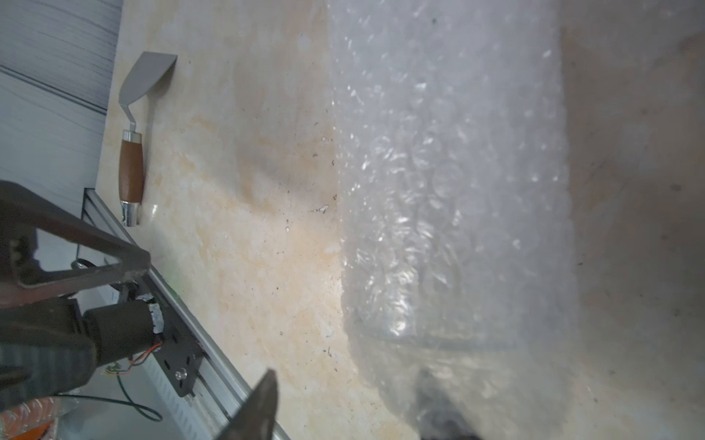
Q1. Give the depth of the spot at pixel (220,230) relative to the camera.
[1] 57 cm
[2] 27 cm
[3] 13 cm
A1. [2] 27 cm

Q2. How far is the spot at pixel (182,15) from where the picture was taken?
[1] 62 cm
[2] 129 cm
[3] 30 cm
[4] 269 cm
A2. [3] 30 cm

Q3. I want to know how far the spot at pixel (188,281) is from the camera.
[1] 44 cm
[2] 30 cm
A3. [2] 30 cm

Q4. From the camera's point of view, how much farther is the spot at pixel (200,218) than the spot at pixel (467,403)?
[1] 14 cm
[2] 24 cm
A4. [1] 14 cm

